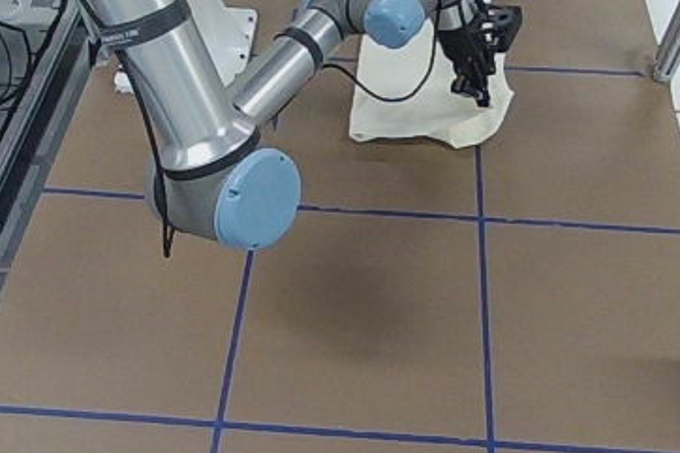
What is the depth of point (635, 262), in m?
1.188
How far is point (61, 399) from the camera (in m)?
1.045
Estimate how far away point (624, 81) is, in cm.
144.5
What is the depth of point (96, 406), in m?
1.038
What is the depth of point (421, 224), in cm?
123.0
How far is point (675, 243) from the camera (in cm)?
121.4
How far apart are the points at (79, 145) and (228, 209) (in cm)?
72.4
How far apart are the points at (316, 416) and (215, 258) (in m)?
0.331
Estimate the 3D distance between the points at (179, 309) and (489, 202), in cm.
57.5
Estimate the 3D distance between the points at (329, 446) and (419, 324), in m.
0.243
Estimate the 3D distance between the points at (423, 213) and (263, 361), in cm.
39.0
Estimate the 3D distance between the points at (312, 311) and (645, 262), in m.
0.575
